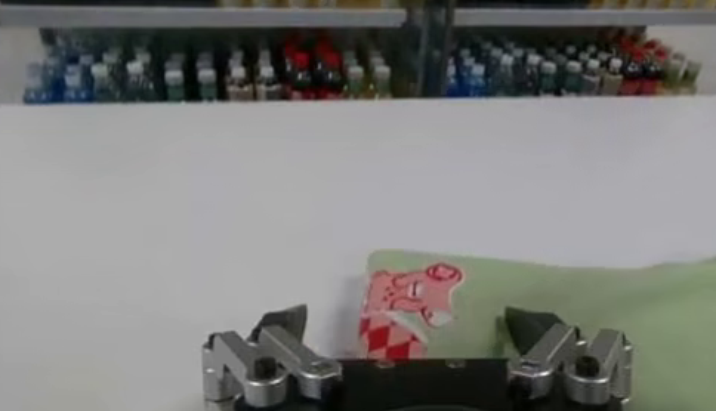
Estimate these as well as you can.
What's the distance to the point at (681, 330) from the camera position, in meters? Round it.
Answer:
The camera is 0.26 meters from the point at (681, 330).
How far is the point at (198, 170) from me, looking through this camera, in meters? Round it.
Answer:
It's about 0.39 meters away.
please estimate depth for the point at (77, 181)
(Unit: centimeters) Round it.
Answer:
Approximately 37 centimeters.
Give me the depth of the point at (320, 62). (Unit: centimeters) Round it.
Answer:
The depth is 121 centimeters.
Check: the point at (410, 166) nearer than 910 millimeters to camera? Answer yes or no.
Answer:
Yes.
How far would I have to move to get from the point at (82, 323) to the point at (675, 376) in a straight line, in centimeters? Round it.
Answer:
Straight line: 30 centimeters.
